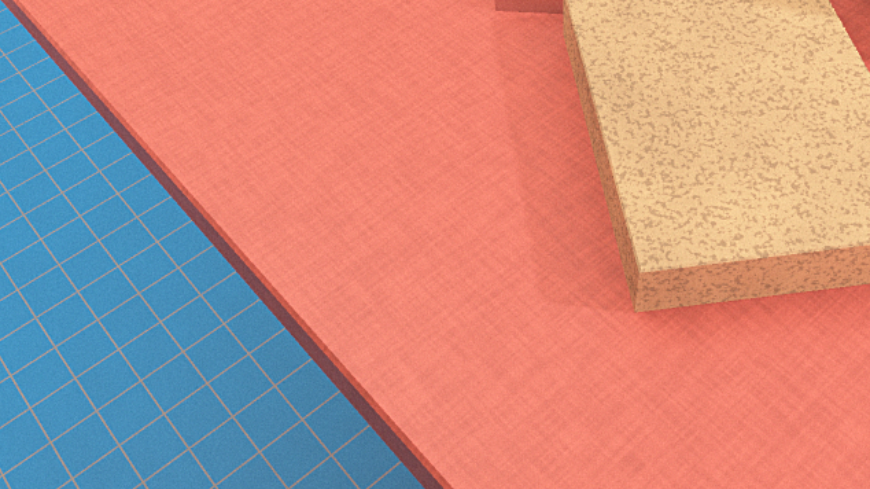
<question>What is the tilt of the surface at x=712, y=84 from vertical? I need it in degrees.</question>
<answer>90°</answer>
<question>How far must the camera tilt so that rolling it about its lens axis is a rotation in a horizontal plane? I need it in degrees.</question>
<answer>37°</answer>
